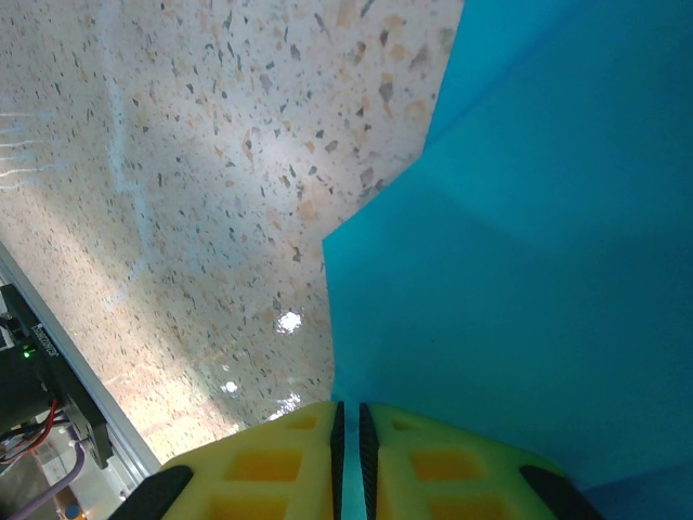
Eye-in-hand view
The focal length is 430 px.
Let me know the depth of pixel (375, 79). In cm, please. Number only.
6.5
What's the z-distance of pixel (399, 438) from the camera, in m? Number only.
0.070
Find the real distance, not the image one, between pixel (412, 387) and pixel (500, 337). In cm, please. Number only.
2.3
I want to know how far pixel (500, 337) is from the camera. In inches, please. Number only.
2.5
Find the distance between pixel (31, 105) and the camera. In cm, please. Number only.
18.4
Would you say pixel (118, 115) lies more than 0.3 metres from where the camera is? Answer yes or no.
no
